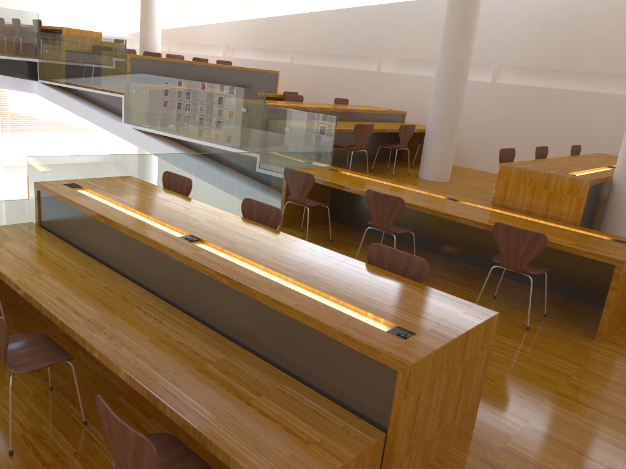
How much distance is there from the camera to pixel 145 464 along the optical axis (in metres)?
1.77

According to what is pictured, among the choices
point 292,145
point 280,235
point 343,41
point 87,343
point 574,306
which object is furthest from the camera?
point 343,41

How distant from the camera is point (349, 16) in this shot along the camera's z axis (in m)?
10.1

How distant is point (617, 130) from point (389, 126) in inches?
122

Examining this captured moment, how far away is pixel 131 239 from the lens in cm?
311

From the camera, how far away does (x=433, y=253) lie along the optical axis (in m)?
5.34

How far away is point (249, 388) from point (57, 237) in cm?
221

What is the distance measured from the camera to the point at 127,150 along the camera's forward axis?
15929mm

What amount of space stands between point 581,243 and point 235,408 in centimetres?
293

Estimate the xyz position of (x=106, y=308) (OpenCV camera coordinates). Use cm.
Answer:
(-106, 38, 278)

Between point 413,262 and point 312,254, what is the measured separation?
21.7 inches

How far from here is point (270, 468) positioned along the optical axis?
5.86 feet

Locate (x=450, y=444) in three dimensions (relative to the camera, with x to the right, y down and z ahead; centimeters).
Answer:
(62, 95, 245)

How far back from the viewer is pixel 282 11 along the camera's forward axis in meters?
11.3

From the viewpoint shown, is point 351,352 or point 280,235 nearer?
point 351,352

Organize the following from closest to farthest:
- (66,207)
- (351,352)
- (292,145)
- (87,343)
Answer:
(351,352) → (87,343) → (66,207) → (292,145)

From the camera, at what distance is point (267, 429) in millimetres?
1984

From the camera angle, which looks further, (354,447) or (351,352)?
(351,352)

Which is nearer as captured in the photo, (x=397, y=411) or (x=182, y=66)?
(x=397, y=411)

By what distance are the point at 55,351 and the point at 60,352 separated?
0.03 meters

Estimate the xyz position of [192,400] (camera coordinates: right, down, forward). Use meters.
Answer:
(-0.47, 0.64, 2.10)

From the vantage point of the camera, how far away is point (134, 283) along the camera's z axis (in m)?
3.12

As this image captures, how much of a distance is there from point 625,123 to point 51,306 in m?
7.43
